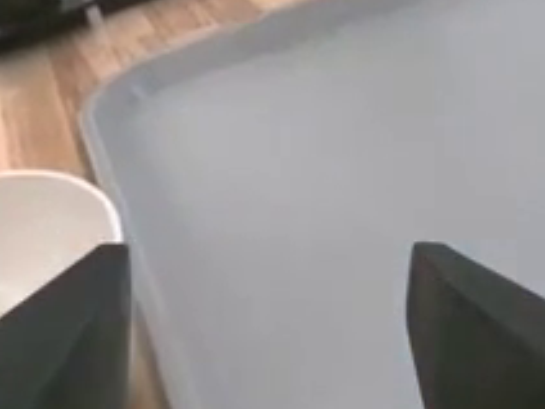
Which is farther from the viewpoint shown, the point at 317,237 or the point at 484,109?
the point at 484,109

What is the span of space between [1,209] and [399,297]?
0.168 meters

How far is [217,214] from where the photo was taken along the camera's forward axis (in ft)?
1.372

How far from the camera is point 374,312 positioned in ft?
1.115

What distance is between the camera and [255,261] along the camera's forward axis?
0.383 meters

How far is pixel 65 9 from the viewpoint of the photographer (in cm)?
68.1

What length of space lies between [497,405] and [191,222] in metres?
0.339

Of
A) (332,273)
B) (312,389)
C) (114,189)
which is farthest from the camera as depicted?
(114,189)

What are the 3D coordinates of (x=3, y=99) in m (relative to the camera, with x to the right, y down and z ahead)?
(-0.202, -0.079, 0.607)

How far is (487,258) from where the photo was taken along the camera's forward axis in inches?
13.86

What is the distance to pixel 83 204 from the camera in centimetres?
32.4

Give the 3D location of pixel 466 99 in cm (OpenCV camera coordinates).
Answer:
(10.3, -5.8, 45.8)

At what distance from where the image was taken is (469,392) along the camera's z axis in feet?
0.302

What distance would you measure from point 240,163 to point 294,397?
0.563ft

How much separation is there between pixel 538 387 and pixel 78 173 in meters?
0.435

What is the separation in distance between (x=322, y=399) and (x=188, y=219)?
0.462 feet

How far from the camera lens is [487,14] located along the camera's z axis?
53.7cm

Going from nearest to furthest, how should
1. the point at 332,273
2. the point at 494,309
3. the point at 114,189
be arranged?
1. the point at 494,309
2. the point at 332,273
3. the point at 114,189

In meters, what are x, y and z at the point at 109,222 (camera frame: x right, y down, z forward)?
(-0.060, 0.006, 0.304)

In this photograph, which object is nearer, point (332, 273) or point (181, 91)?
point (332, 273)

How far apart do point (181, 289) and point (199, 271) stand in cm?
1.4

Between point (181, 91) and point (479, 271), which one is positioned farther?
point (181, 91)

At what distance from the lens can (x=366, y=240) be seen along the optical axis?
0.379 metres
